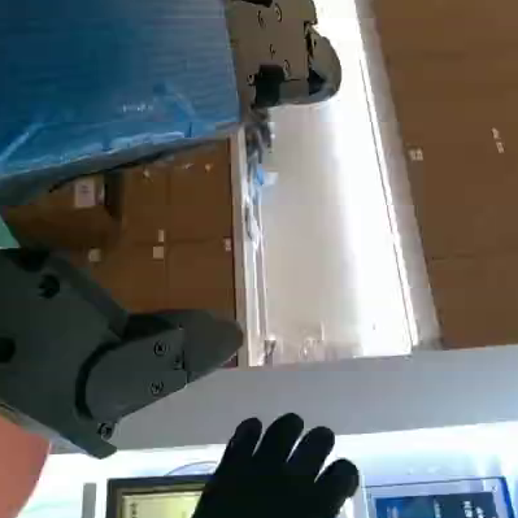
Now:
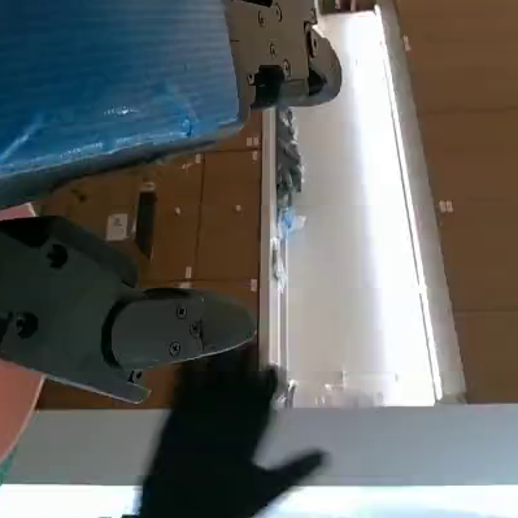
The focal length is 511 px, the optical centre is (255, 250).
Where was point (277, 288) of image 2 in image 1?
[252, 246]
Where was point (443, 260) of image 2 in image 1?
[415, 209]
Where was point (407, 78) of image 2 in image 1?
[373, 24]
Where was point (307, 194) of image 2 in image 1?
[277, 150]
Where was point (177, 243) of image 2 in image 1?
[147, 206]
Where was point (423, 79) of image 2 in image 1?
[390, 25]
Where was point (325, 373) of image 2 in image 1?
[304, 327]
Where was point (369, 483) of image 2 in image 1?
[347, 432]
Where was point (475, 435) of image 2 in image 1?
[448, 379]
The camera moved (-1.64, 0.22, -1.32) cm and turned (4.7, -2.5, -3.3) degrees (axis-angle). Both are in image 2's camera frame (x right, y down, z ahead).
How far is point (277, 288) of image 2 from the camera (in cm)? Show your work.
Same point in image 1: (252, 246)
Lens distortion: small
Corrected for the turn = (252, 246) rotated by (-4.7, 2.5, 3.3) degrees = (273, 288)
Parallax in x = 273 - 277 = -4 px, too small to triangulate
Depth by eye: about 205.2 cm
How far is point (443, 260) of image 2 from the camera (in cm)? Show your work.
Same point in image 1: (415, 209)
Lens distortion: small
Corrected for the turn = (415, 209) rotated by (-4.7, 2.5, 3.3) degrees = (440, 261)
Parallax in x = 440 - 443 = -3 px, too small to triangulate
Depth by eye: about 176.1 cm
